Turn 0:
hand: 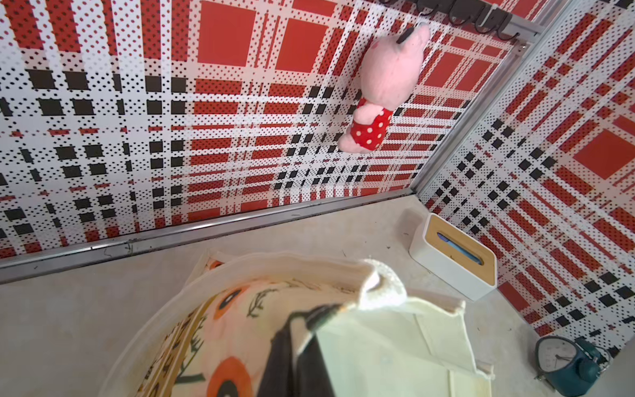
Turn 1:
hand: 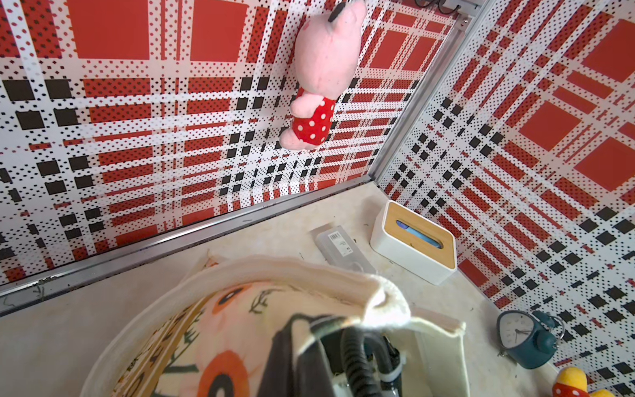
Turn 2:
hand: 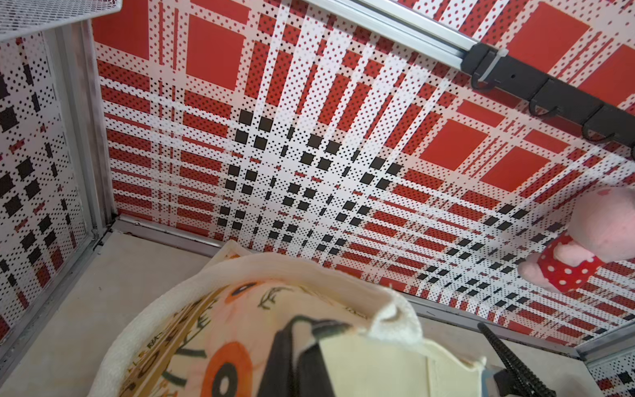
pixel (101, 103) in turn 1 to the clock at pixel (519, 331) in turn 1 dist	31 inches.
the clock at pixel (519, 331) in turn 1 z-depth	23 inches.
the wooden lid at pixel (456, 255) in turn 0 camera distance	26 inches.
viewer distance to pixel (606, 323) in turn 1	24 inches.
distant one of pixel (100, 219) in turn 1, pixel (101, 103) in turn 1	Pixel (100, 219) in turn 1.
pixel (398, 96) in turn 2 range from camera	15 inches.
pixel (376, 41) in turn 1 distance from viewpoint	21 inches.
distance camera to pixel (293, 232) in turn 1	24 inches.
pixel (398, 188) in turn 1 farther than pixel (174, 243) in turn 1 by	15 inches.
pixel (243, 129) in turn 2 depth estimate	16 inches.
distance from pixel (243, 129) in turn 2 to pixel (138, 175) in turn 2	9 inches.
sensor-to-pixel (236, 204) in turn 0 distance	24 inches.
